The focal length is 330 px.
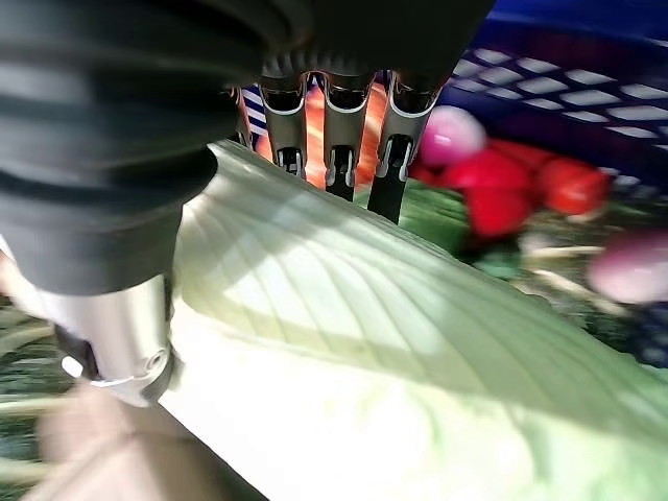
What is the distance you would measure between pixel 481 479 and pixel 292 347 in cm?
5.8

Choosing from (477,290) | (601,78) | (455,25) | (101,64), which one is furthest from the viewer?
(601,78)

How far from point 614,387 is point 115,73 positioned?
13.3 centimetres

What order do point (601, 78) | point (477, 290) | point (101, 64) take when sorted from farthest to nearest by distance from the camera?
point (601, 78), point (477, 290), point (101, 64)

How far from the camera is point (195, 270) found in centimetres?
10.0

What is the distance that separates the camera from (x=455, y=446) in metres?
0.085

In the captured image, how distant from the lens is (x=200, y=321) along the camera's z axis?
0.312 feet

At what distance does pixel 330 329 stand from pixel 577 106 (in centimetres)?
25.4

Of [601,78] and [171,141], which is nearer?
[171,141]

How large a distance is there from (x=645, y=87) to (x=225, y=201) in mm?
243

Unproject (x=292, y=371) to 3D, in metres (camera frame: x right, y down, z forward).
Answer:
(-0.007, 0.029, 0.090)

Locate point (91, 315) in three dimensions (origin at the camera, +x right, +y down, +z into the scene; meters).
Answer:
(-0.051, 0.011, 0.075)

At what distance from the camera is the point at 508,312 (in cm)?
10.2

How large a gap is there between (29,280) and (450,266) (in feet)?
0.360

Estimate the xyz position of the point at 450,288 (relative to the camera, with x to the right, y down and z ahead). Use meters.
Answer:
(0.041, 0.007, 0.102)

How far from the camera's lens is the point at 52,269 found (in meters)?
0.066

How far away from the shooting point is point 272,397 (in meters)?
0.093

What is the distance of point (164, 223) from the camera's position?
70mm

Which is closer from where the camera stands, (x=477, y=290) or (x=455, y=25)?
(x=455, y=25)

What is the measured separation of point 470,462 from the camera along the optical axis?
84mm

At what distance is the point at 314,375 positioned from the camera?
9.0cm

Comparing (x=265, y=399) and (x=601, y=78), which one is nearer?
(x=265, y=399)

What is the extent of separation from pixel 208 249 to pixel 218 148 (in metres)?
0.045
